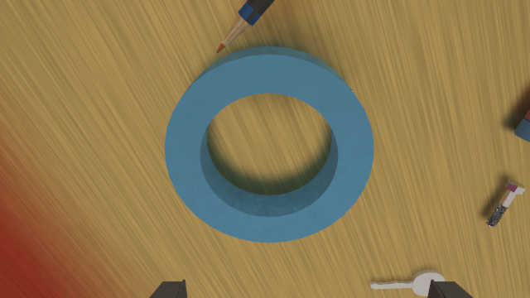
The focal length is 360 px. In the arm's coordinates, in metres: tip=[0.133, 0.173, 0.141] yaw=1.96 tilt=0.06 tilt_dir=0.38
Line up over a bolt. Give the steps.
Bolt: at (505, 201)
Spot straight below the gripper: (288, 135)
Offset right in the picture: about 0.136 m
Offset up in the picture: about -0.044 m
Picture right, in the arm's axes = (cos(yaw), sin(yaw)) = (cos(1.96), sin(1.96)) = (-0.379, 0.925)
Picture up, in the arm's axes = (-sin(yaw), cos(yaw)) = (-0.925, -0.379)
Move = offset right * picture right + offset up * picture up = 0.136 * (-0.379, 0.925) + (-0.044) * (-0.925, -0.379) = (-0.011, 0.142) m
New position = tip + move = (0.133, 0.173) + (-0.011, 0.142) = (0.122, 0.315) m
Distance to move = sqrt((-0.011)^2 + 0.142^2) = 0.142 m
Lined up to begin with (within 0.02 m)? 0.142 >= 0.02, so no
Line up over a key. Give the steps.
Key: at (415, 284)
Spot straight below the gripper: (288, 135)
Offset right in the picture: about 0.093 m
Offset up in the picture: about -0.117 m
Picture right, in the arm's axes = (cos(yaw), sin(yaw)) = (cos(1.96), sin(1.96)) = (-0.379, 0.925)
Picture up, in the arm's axes = (-sin(yaw), cos(yaw)) = (-0.925, -0.379)
Move = offset right * picture right + offset up * picture up = 0.093 * (-0.379, 0.925) + (-0.117) * (-0.925, -0.379) = (0.073, 0.130) m
New position = tip + move = (0.133, 0.173) + (0.073, 0.130) = (0.206, 0.303) m
Distance to move = sqrt(0.073^2 + 0.130^2) = 0.149 m
Lined up to begin with (within 0.02 m)? 0.149 >= 0.02, so no
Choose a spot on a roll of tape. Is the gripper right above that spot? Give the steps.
Roll of tape: at (263, 209)
Spot straight below the gripper: (288, 135)
Offset right in the picture: about -0.016 m
Offset up in the picture: about -0.042 m
Picture right, in the arm's axes = (cos(yaw), sin(yaw)) = (cos(1.96), sin(1.96)) = (-0.379, 0.925)
Picture up, in the arm's axes = (-sin(yaw), cos(yaw)) = (-0.925, -0.379)
Move = offset right * picture right + offset up * picture up = -0.016 * (-0.379, 0.925) + (-0.042) * (-0.925, -0.379) = (0.045, 0.001) m
New position = tip + move = (0.133, 0.173) + (0.045, 0.001) = (0.178, 0.174) m
Distance to move = sqrt(0.045^2 + 0.001^2) = 0.045 m
Lined up (within 0.02 m)? 0.045 >= 0.02, so no
